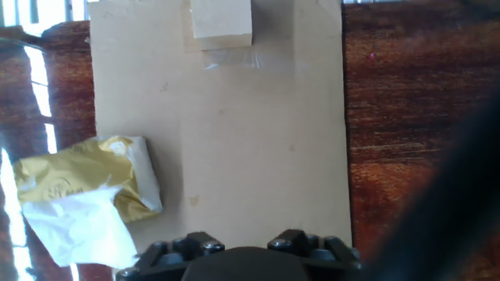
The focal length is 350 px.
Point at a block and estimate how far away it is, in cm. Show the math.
Position in the image: (221, 16)
Edge pixels: (193, 24), (251, 24)
Size in pixels = 251 - 193 = 58 px
Actual size ≈ 5.8 cm
Depth = focal length * actual size / size in pixels = 350 * 5.8 / 58 = 35.0 cm
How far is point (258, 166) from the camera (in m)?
0.421
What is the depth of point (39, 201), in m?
0.358
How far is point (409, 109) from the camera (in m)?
0.427
